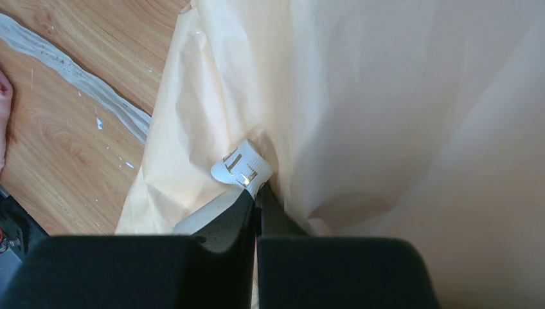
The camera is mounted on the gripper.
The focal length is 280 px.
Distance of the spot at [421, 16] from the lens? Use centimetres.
10.5 cm.
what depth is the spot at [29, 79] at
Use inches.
9.9 in.
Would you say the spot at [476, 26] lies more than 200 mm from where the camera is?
No.
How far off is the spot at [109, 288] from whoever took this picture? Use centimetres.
3.0 cm.
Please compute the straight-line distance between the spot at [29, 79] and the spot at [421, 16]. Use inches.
12.4 in.
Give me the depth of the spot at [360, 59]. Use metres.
0.117 m.
